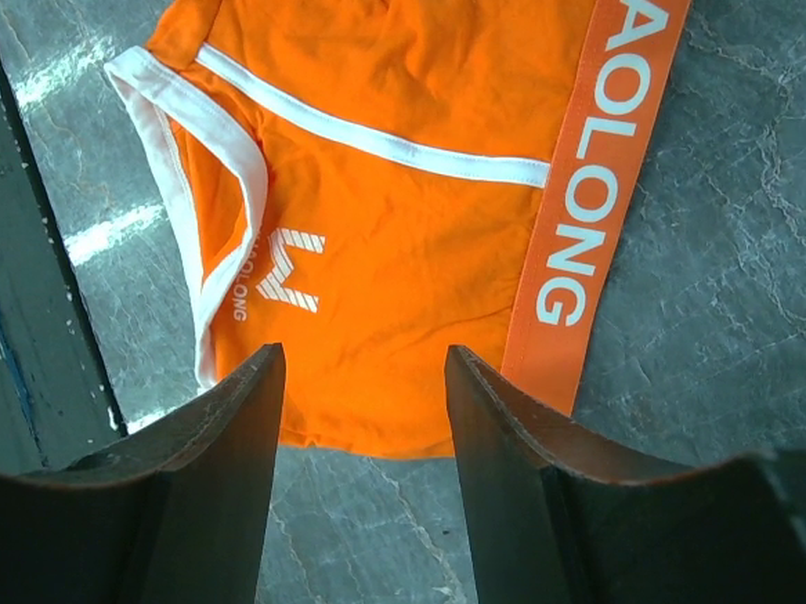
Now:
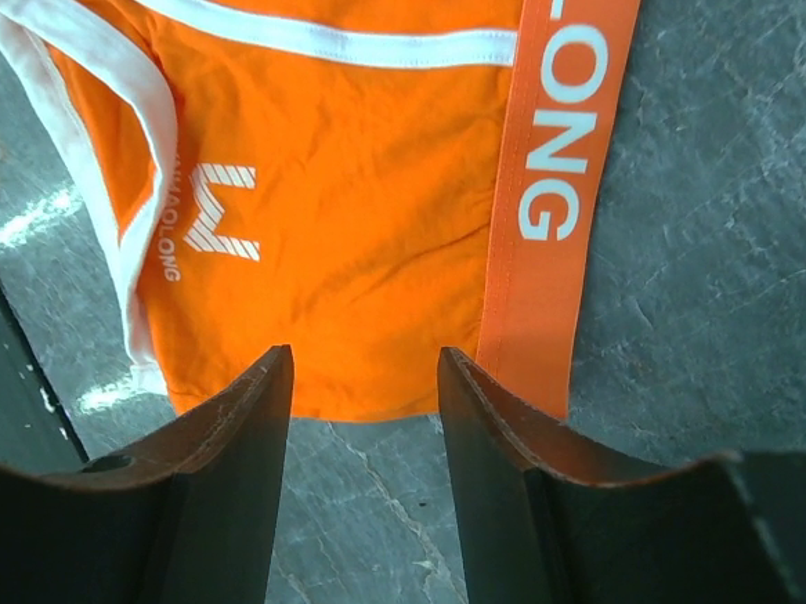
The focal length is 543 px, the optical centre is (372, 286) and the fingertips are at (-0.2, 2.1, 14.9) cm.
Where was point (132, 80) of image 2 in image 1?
[239, 158]
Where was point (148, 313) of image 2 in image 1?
[216, 345]
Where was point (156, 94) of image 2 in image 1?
[256, 170]
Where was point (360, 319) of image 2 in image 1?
[396, 370]
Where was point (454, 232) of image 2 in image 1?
[483, 309]
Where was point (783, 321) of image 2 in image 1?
[758, 384]
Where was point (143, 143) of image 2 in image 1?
[237, 205]
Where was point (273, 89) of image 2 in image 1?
[350, 178]
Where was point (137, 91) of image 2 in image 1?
[243, 167]
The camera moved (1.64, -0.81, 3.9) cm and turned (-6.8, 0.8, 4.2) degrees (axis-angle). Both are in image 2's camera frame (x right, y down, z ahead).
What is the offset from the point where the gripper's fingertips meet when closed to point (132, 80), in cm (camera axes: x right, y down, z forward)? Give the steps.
Match in image 1: (239, 158)
Lens distortion: small
Without the rotation = (239, 158) rotated by (6.8, -0.8, -4.2) degrees = (214, 98)
Disparity in x = 214 - 132 = 82 px
Pixels from centre = 214 - 372 = -158 px
Depth = (focal length · move right - pixels from centre · move ahead) / disparity = (543 · 1.64 - (-158) · 3.9) / 82 = (890.52 - (-616.2)) / 82 = 1506.72 / 82 = 18.4 cm
Right of the camera = (x - centre x) · depth / focal length = (132 - 372) · 18.4 / 543 = -8.1 cm
Down from the camera = (y - centre y) · depth / focal length = (80 - 286) · 18.4 / 543 = -7.0 cm
Offset = (right, down, depth) - fingertips = (-8.1, -7.0, 18.4) - (-0.2, 2.1, 14.9) = (-7.9, -9.1, 3.5) cm
Would the fingertips close on that exact spot? no
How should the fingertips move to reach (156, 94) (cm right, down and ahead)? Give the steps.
Match in image 1: (256, 170)
Lens distortion: small
Without the rotation = (256, 170) rotated by (6.8, -0.8, -4.2) degrees = (233, 110)
Disparity in x = 233 - 156 = 77 px
Pixels from centre = 233 - 372 = -139 px
Depth = (focal length · move right - pixels from centre · move ahead) / disparity = (543 · 1.64 - (-139) · 3.9) / 77 = (890.52 - (-542.1)) / 77 = 1432.62 / 77 = 18.6 cm
Right of the camera = (x - centre x) · depth / focal length = (156 - 372) · 18.6 / 543 = -7.4 cm
Down from the camera = (y - centre y) · depth / focal length = (94 - 286) · 18.6 / 543 = -6.6 cm
Offset = (right, down, depth) - fingertips = (-7.4, -6.6, 18.6) - (-0.2, 2.1, 14.9) = (-7.2, -8.7, 3.7) cm
Would the fingertips close on that exact spot? no
